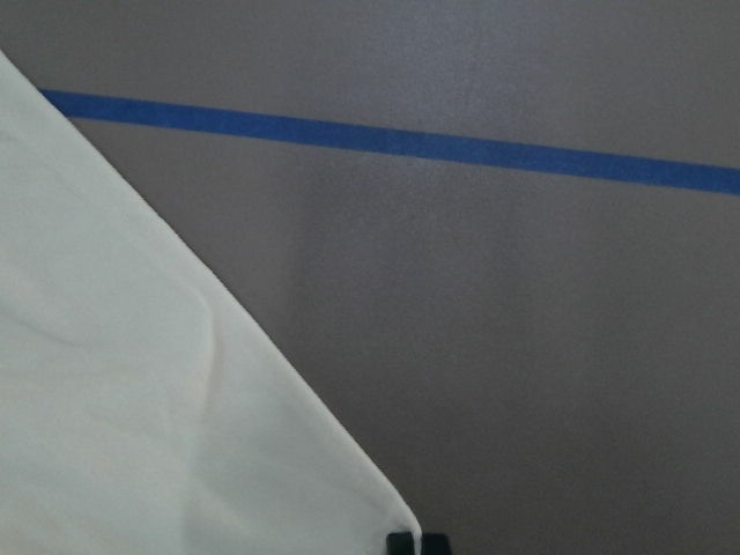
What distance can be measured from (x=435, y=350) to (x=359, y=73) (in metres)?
0.107

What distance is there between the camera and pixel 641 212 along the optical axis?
7.22 inches

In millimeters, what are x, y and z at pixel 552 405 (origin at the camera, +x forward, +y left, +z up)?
(167, -56, -40)

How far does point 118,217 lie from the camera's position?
18.6 centimetres

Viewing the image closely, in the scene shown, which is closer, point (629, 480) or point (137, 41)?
point (629, 480)

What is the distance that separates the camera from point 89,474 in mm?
163

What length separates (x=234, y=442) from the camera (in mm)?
164

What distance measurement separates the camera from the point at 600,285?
17.7 cm

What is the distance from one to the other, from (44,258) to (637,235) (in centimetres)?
20.2

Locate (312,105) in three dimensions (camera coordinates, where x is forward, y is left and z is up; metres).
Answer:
(0.197, 0.022, 0.063)

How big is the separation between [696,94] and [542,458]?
0.143 m

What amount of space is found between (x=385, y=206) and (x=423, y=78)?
0.175 ft

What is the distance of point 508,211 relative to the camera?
18.5 centimetres

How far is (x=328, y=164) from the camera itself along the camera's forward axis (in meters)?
0.191

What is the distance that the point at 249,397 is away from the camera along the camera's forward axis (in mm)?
167

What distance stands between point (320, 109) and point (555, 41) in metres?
0.093

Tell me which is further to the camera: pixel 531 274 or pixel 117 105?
pixel 117 105

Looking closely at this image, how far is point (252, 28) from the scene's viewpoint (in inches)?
8.15

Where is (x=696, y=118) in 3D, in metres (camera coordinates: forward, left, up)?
(0.192, -0.117, 0.057)

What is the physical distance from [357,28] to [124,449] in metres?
0.170

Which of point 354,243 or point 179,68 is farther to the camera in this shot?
point 179,68
